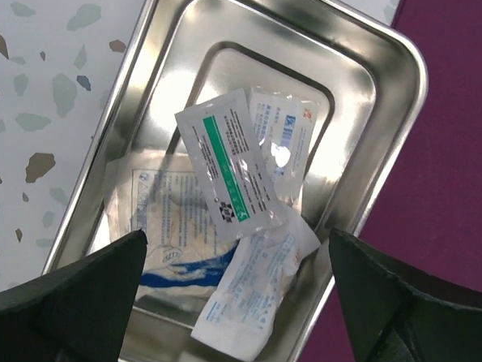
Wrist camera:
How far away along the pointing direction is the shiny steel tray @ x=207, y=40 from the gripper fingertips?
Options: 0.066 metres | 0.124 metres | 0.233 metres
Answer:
0.124 metres
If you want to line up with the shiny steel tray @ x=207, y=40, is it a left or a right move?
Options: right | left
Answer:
left
